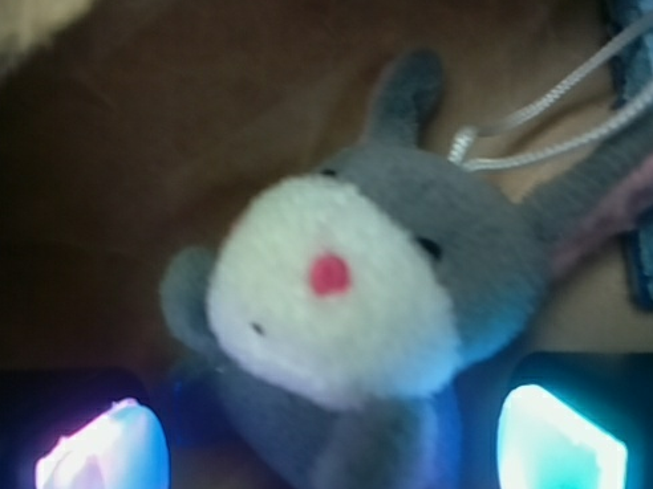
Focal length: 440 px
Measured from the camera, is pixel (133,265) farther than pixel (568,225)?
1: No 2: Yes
2

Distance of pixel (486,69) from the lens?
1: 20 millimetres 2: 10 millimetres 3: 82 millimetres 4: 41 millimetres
3

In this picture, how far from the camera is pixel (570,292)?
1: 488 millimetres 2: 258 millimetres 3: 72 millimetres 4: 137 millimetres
3

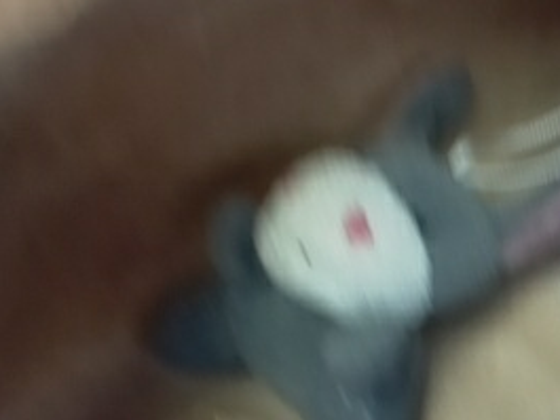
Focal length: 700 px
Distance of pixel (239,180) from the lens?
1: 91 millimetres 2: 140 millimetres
2

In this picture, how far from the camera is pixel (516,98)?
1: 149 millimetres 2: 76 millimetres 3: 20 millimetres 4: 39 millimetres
1

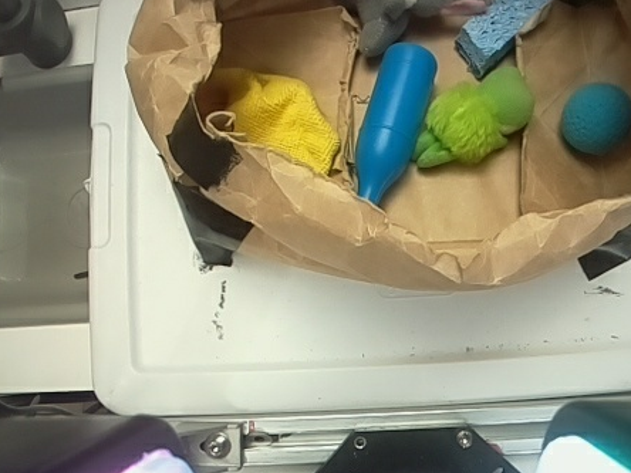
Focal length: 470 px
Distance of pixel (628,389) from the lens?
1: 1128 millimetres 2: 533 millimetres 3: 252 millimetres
3

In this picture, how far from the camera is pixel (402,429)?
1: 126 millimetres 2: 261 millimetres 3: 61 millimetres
2

